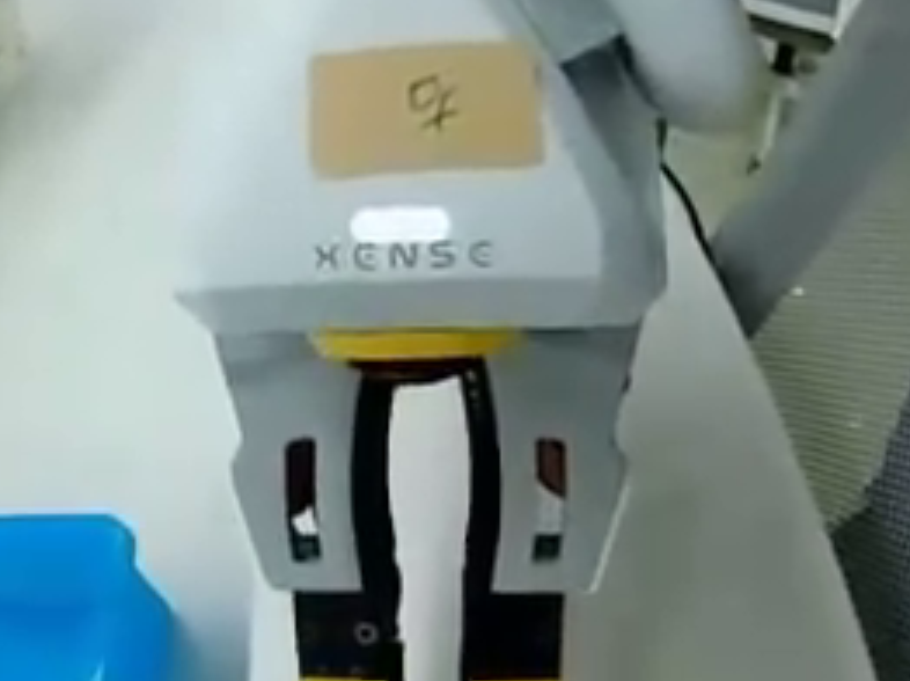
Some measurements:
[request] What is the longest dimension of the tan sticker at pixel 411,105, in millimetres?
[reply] approx. 29 millimetres
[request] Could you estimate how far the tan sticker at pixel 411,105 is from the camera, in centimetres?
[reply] approx. 8.8 centimetres
